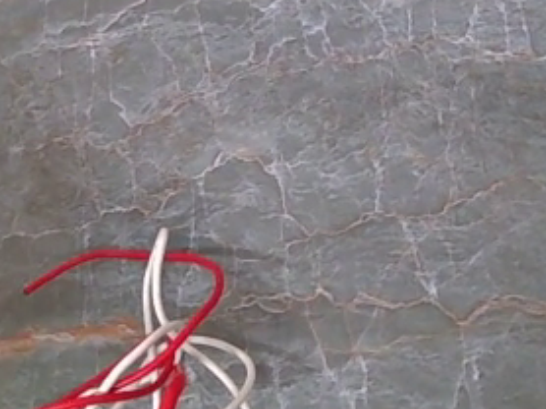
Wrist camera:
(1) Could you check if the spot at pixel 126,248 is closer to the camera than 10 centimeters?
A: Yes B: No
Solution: B
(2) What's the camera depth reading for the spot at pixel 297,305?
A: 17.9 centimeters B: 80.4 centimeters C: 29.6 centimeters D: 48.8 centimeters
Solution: A
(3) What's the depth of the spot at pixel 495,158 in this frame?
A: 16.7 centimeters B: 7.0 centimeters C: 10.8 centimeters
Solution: A
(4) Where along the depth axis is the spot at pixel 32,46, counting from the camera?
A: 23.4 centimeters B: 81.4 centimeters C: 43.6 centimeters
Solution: A
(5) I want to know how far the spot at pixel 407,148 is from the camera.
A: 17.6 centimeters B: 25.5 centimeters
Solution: A
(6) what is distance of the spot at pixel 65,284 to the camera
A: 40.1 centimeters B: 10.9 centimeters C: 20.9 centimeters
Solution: C
